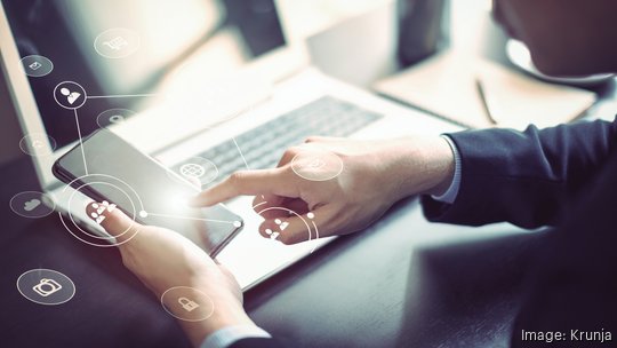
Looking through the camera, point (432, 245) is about 78.8 centimeters away.
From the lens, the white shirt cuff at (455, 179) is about 78.0 centimeters away.
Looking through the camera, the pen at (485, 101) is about 93.3 centimeters away.
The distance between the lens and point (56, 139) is 73.0 centimeters.
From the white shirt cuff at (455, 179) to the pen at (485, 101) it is 18.5 centimeters.
